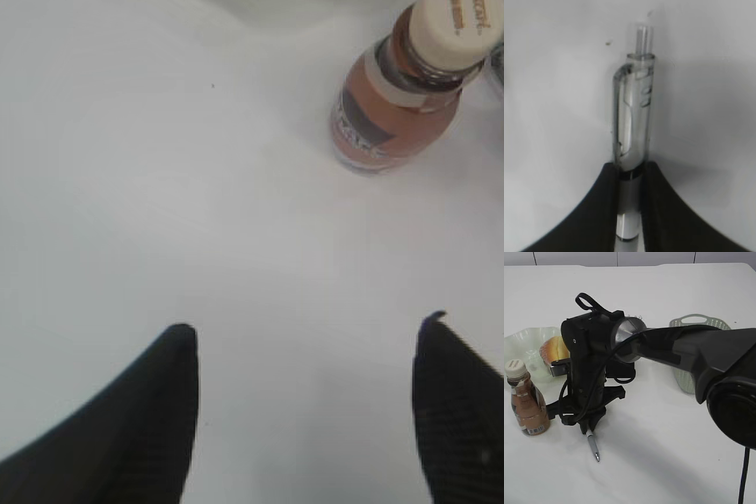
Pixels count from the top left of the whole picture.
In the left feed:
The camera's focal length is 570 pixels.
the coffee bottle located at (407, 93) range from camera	9.4 inches
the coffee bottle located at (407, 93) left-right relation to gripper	right
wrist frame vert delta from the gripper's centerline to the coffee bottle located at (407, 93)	up by 1.3 inches
